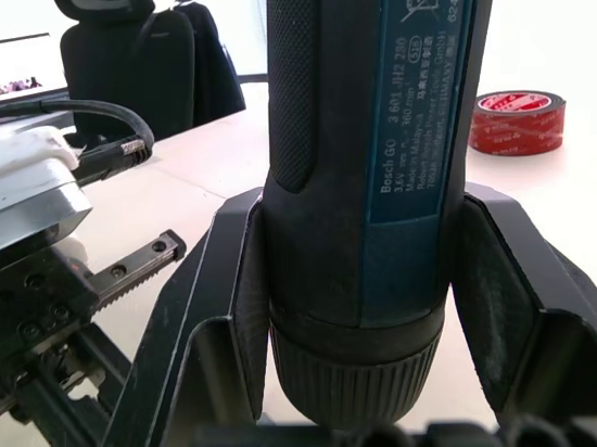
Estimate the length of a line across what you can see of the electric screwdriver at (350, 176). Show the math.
True size ≈ 3.3 cm
Edge pixels: (270, 175), (464, 178)
Apparent size = √((464 − 270)² + (178 − 175)²) = 194 px
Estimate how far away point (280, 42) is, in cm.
6.6
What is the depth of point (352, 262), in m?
0.071
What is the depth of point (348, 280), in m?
0.073
